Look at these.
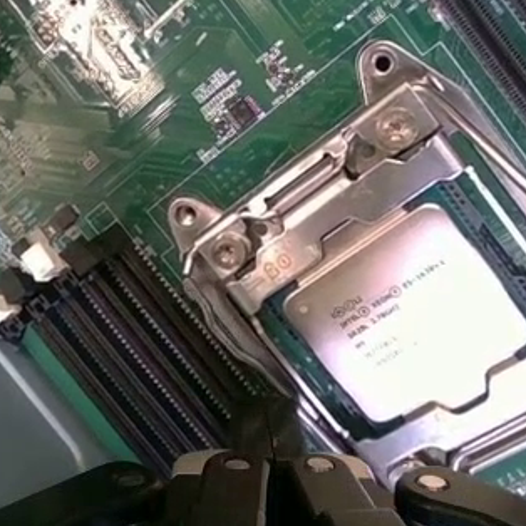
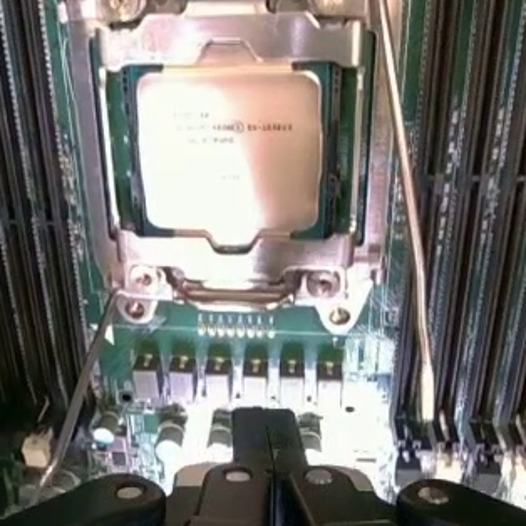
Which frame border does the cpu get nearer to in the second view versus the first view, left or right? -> left
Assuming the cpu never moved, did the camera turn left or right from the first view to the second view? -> right
